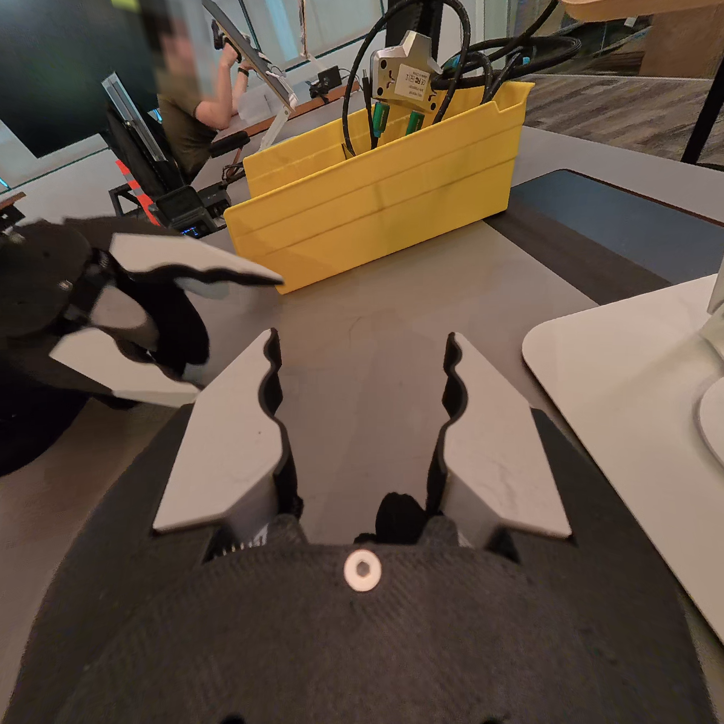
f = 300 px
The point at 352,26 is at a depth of 144 inches.
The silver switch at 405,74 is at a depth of 14 inches.
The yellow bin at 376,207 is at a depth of 11 inches.
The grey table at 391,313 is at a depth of 11 inches.
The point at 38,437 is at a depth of 11 inches.
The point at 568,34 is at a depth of 138 inches.
